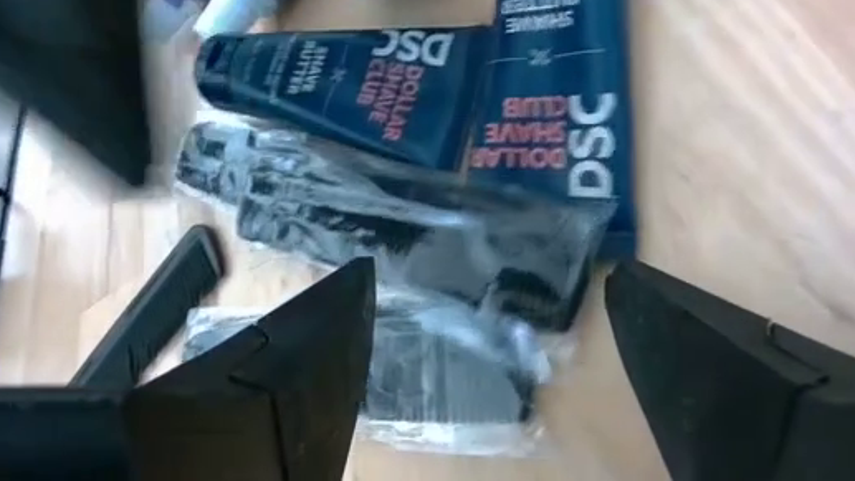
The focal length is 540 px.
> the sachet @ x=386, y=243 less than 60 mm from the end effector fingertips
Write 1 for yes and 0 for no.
1
